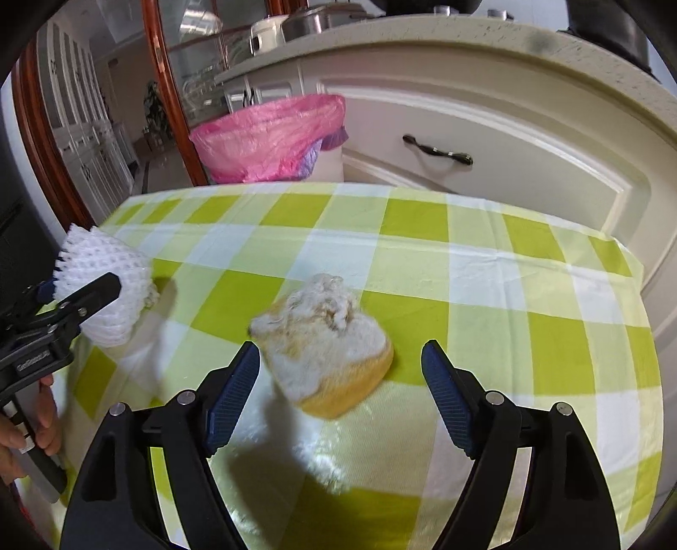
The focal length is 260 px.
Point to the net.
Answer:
[106,270]

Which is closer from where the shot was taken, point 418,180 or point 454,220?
point 454,220

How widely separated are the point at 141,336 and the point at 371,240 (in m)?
0.20

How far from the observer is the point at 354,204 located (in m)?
0.24

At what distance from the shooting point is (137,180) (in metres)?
2.64

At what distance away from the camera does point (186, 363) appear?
145 mm

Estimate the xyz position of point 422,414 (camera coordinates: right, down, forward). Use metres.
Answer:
(0.041, 0.067, 0.113)

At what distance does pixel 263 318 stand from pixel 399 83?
39.8 cm

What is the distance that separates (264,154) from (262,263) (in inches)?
6.85

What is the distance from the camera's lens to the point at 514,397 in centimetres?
10.8

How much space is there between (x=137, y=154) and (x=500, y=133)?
5.72m

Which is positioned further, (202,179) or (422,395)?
(202,179)

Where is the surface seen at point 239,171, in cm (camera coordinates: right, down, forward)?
(-13.4, -14.4, 30.9)

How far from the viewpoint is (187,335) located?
16.0 centimetres

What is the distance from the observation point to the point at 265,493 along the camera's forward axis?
0.301 ft

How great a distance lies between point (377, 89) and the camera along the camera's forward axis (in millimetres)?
356

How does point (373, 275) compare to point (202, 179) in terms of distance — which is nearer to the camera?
point (373, 275)

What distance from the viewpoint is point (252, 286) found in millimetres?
183
